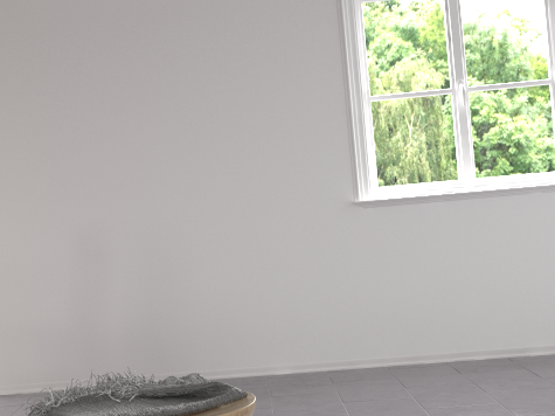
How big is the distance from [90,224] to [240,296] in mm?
867

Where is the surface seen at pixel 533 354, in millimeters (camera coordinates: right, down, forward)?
(1286, 745, 5453)

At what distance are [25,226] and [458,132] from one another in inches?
92.4

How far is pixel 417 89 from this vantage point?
5647 mm

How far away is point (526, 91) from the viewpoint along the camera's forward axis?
5.67 metres

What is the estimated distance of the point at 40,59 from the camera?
5363 millimetres

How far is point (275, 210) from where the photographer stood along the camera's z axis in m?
5.41

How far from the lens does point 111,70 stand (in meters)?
5.38

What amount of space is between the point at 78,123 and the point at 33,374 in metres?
1.35

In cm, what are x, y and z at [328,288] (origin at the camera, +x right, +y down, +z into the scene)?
(26, 41, 542)

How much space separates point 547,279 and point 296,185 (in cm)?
136

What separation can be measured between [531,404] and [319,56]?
6.87ft

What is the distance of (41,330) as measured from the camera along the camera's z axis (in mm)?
5367

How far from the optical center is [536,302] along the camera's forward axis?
17.9 ft

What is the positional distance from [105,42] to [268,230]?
51.2 inches

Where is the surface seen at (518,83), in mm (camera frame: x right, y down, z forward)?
(1254, -655, 5649)

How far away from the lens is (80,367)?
5376mm

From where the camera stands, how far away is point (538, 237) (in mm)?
5464
